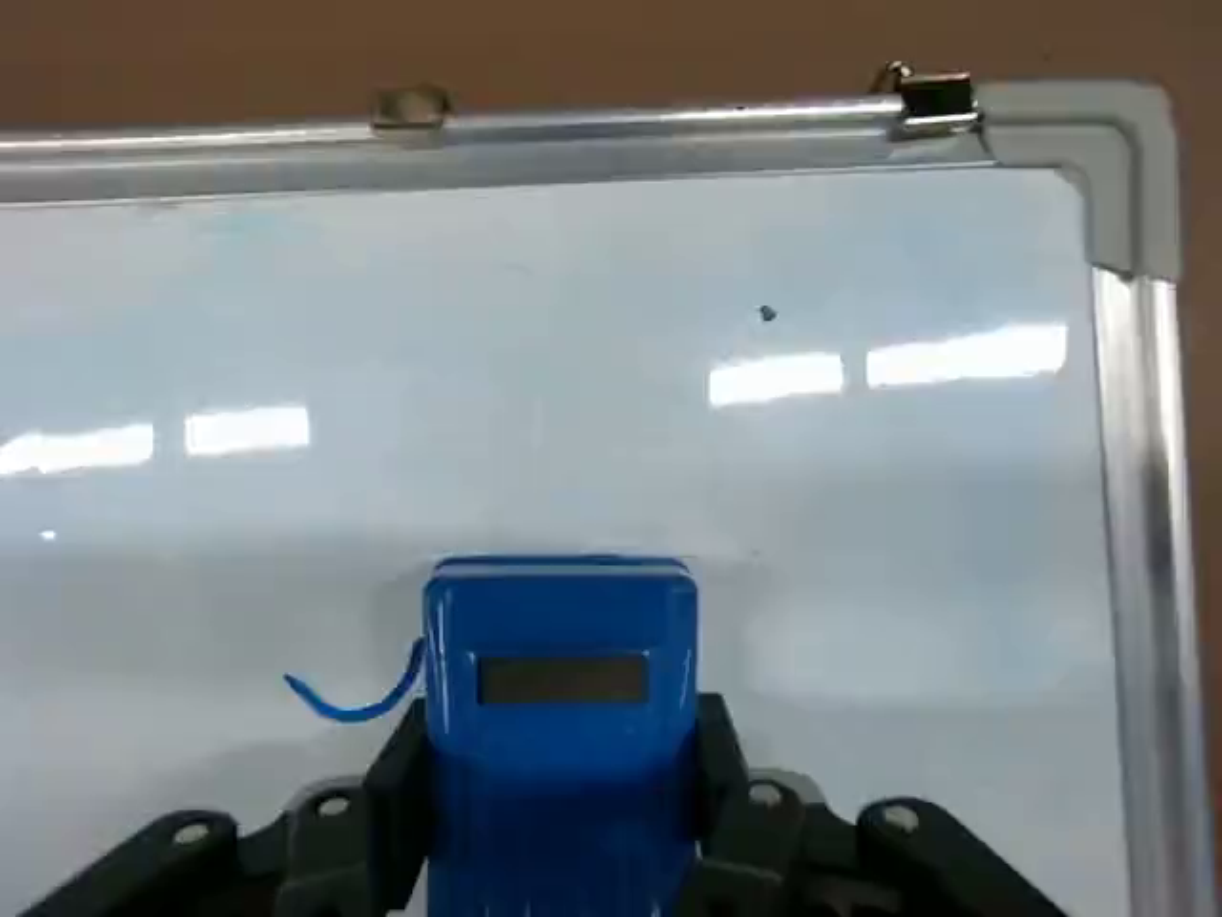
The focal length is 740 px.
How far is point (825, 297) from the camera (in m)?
0.17
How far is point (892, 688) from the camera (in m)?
0.17
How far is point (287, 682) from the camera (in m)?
0.17
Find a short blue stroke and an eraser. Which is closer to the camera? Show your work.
Short blue stroke: pixel (350, 717), depth ≈ 16.6 cm
Eraser: pixel (558, 660), depth ≈ 12.5 cm
Compare the depths: 12.5 < 16.6
Answer: eraser
